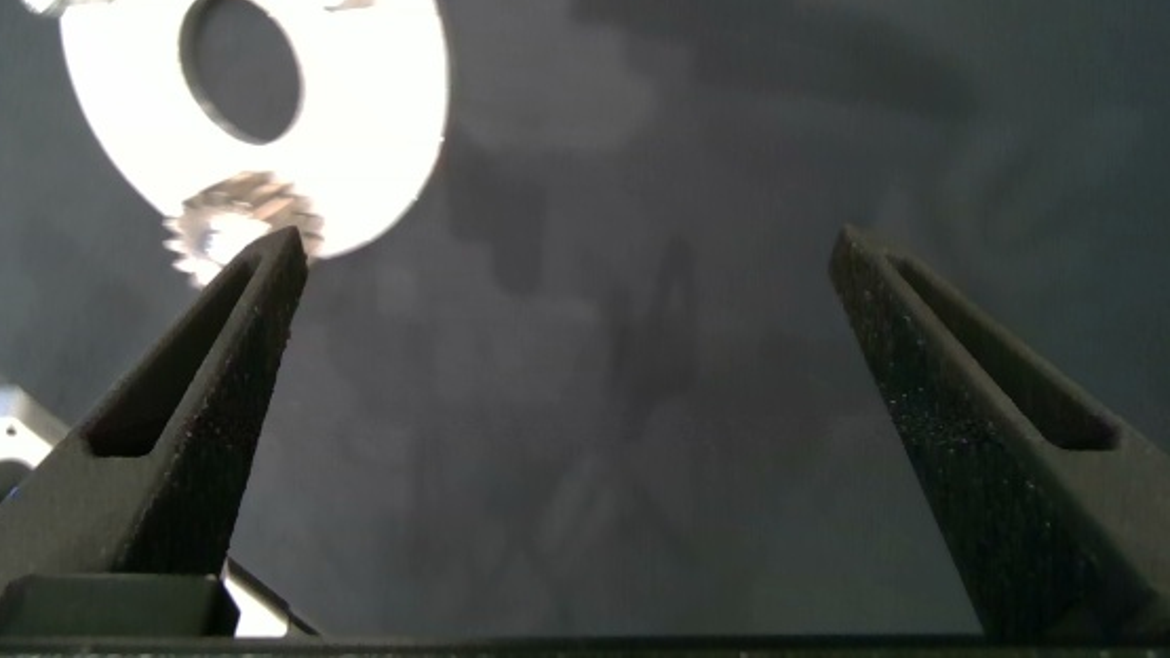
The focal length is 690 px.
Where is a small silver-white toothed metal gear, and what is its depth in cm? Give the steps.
Position in the image: (249, 205)
Edge pixels: (165, 244), (308, 207)
Span in the image = √((308 − 165)² + (244 − 207)²) = 148 px
Physical span ≈ 4.9 cm
Depth = focal length × physical span ÷ span in the image = 690 × 4.9 ÷ 148 = 22.8 cm
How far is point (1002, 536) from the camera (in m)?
0.081
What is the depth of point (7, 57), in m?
0.260
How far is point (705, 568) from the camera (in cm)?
27.7
